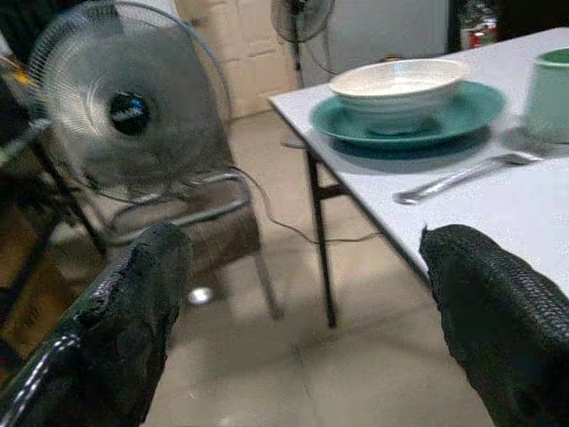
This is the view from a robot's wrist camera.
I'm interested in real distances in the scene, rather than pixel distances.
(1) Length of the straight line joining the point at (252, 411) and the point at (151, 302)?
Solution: 89.9cm.
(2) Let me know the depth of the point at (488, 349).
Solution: 7.1cm.
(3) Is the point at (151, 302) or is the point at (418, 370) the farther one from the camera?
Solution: The point at (418, 370).
